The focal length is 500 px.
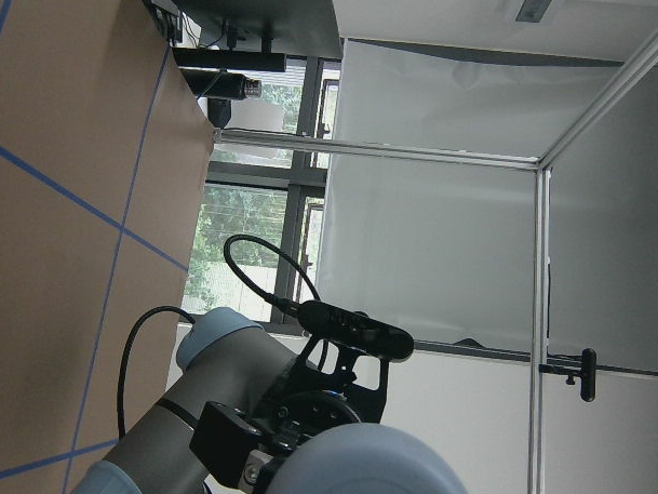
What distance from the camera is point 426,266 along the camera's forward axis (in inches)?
103.79

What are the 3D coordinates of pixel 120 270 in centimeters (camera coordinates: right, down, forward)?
(-39.3, 4.5, 94.9)

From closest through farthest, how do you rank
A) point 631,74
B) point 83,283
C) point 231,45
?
point 83,283, point 631,74, point 231,45

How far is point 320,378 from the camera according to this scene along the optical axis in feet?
1.210

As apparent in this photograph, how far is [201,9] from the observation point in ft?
3.258

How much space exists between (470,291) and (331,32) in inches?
72.59

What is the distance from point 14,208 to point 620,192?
2.898 m

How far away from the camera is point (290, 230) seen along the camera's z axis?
2.864 metres

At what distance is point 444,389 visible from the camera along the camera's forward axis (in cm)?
239.7

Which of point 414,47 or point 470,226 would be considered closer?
point 470,226

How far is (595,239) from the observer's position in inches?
105.58

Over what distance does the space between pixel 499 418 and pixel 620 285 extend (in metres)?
0.990

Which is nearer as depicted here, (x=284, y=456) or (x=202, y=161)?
(x=284, y=456)

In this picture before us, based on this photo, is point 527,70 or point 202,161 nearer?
point 202,161

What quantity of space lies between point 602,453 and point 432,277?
3.797ft

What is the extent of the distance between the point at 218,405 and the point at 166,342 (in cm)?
101.6

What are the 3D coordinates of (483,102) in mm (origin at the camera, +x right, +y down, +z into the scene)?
(889, -834, 2880)

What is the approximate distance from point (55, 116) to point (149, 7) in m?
0.471

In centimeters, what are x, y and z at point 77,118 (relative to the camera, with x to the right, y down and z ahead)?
(-37.8, -19.3, 75.7)

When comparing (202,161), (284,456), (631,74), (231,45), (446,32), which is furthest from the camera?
(446,32)

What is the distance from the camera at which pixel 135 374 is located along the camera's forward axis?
1.067m

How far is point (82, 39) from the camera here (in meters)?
0.747

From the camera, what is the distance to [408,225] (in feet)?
8.777
